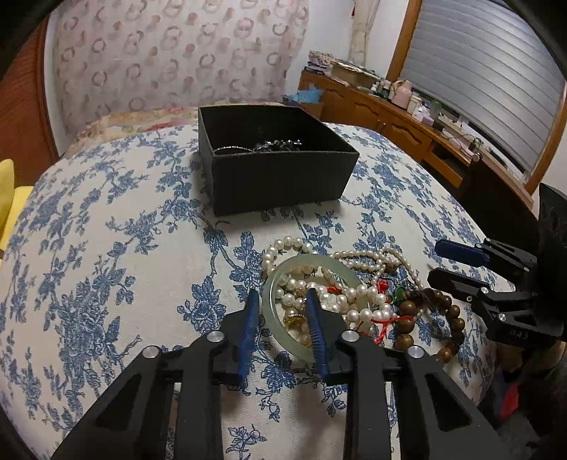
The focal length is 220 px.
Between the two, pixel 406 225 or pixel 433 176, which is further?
pixel 433 176

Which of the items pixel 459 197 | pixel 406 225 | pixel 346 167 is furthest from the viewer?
pixel 459 197

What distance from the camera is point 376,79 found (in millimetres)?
1328

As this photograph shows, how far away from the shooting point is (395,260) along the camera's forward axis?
0.543ft

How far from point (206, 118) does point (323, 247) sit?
0.19 metres

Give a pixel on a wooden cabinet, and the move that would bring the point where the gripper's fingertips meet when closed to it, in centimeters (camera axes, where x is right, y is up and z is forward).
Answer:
(400, 124), offset (76.5, 79.7, 99.2)

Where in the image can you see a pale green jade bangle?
(279,276)

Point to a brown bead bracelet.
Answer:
(449, 316)

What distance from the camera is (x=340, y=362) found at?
66 mm

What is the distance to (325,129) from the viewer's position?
0.21 metres

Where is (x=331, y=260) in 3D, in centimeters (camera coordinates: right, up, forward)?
(3.3, -1.4, 14.7)

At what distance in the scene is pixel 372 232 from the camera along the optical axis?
0.20m

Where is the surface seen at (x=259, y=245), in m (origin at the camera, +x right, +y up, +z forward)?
(-0.018, -0.003, 0.164)

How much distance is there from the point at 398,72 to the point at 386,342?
2154 mm

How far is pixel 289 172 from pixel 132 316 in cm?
15.3

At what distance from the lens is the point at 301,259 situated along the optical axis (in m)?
0.14

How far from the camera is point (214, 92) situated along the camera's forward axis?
1581mm

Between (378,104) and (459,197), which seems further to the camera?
(378,104)

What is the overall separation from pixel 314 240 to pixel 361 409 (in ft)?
0.47

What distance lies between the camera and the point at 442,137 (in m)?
1.00

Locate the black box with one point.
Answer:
(273,155)
